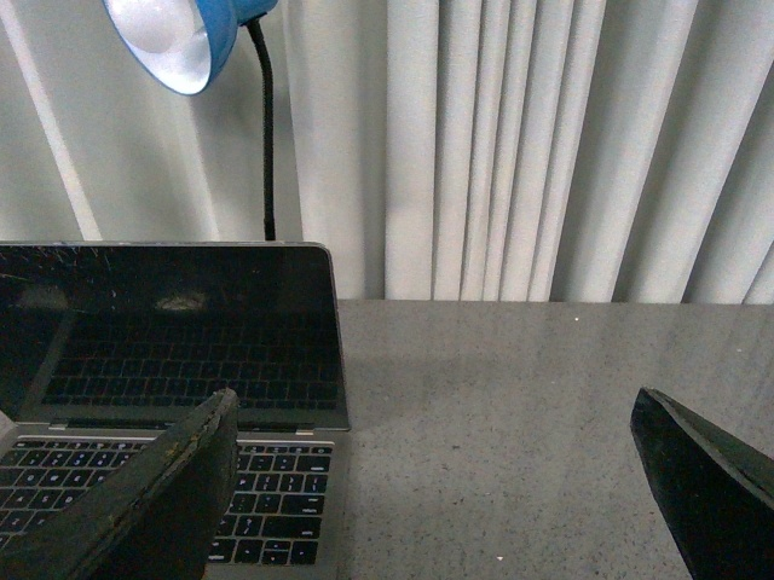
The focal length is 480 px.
Say how far the tool tip is from the blue desk lamp at 182,38. Measure in meters.
Answer: about 0.374 meters
